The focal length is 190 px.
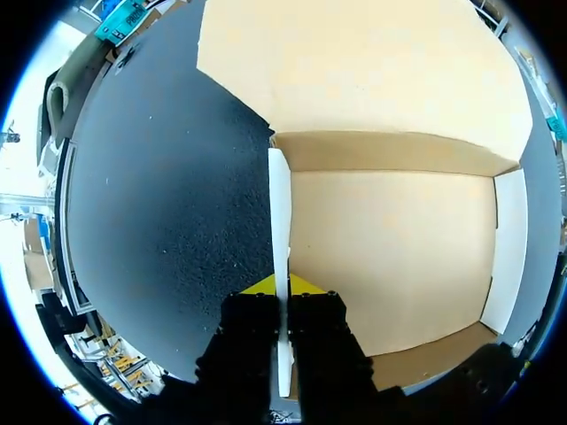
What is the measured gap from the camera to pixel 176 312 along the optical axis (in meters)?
0.128

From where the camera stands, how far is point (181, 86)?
13.8cm

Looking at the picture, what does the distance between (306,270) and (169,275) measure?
0.115m

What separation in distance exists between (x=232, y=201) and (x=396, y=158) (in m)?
0.104

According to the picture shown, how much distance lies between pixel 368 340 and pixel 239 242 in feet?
0.371

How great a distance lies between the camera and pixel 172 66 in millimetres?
146

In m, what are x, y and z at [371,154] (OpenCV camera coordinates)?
(0.045, -0.028, 0.088)

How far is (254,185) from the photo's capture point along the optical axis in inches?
4.63

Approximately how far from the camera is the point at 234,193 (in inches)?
4.73

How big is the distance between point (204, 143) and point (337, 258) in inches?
4.82

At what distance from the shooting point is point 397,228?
95mm

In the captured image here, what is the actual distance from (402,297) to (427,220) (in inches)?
2.01

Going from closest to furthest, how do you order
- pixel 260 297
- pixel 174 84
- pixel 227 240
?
pixel 260 297 → pixel 227 240 → pixel 174 84

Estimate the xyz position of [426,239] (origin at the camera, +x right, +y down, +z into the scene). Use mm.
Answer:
(88, 20, 91)

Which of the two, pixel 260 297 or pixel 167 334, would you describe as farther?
pixel 167 334

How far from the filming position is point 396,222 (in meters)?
0.096

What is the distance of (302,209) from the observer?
0.106 metres

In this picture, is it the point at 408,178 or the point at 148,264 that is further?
the point at 148,264

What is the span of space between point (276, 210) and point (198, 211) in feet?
0.235

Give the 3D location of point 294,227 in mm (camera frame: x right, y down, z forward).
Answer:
(5, 11, 106)

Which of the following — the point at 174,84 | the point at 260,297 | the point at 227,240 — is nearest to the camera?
the point at 260,297

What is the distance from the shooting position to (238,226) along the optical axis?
4.67 inches

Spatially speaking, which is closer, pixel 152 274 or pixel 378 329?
pixel 378 329
